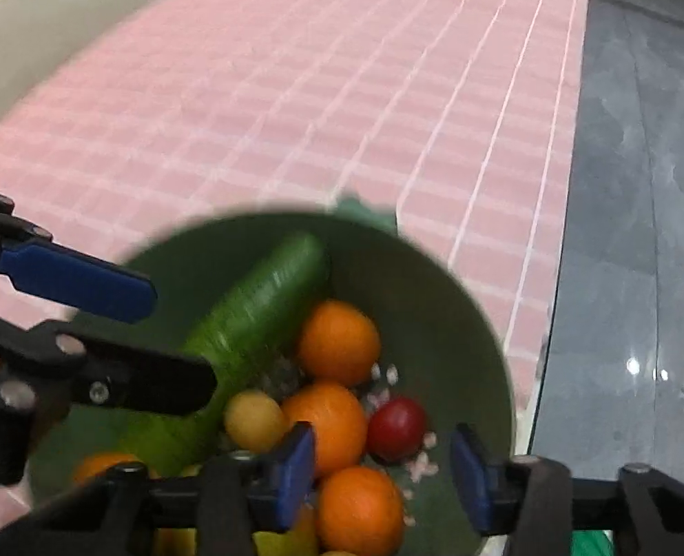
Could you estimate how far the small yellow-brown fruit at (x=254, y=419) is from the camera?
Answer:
about 0.204 metres
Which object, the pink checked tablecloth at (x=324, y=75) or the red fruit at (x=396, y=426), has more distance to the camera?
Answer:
the pink checked tablecloth
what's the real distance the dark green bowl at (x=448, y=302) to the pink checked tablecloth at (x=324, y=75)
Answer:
about 0.332 metres
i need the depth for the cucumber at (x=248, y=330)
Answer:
about 0.217 metres
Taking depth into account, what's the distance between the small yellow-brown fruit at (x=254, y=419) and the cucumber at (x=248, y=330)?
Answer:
about 0.038 metres
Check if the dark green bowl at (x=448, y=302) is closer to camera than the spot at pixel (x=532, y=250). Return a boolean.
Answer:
true
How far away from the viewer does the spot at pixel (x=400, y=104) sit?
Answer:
about 0.435 metres
